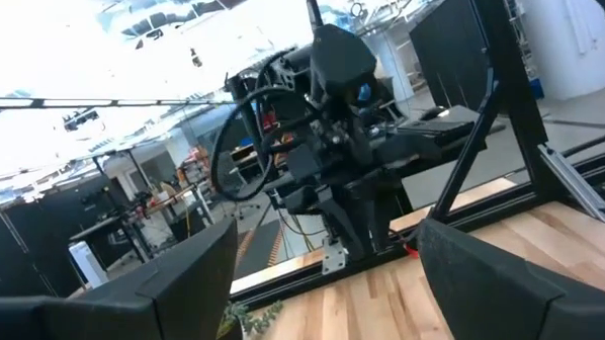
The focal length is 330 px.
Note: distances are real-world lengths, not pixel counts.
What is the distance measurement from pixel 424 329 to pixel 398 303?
0.074 metres

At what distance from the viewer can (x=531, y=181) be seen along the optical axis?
0.590 m

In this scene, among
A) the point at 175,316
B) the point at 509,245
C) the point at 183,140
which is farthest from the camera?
the point at 183,140

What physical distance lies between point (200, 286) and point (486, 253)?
0.222 feet

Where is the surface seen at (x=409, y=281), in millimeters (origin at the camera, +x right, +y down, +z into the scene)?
(176, 185, 538)

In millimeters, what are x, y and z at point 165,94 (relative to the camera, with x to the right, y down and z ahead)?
(-1958, -1076, 4653)

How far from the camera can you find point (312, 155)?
0.335m

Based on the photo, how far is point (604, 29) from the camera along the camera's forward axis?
3.257 metres

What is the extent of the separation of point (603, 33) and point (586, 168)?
12.751 feet

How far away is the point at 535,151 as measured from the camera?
1.850 ft

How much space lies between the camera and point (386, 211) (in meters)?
0.357

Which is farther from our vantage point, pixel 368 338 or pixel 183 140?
pixel 183 140

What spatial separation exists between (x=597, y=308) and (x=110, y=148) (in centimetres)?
530.5

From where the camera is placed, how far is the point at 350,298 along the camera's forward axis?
1.865ft

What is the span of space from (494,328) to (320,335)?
49.4cm

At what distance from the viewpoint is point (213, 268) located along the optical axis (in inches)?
3.25

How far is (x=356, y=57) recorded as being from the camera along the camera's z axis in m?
0.331

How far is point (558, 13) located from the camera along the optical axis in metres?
3.422

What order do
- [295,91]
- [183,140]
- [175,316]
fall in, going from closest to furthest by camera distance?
[175,316], [295,91], [183,140]

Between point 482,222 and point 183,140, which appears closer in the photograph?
point 482,222

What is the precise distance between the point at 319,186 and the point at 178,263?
1.028 feet

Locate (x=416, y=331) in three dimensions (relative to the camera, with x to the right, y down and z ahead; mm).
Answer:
(152, 215, 432)
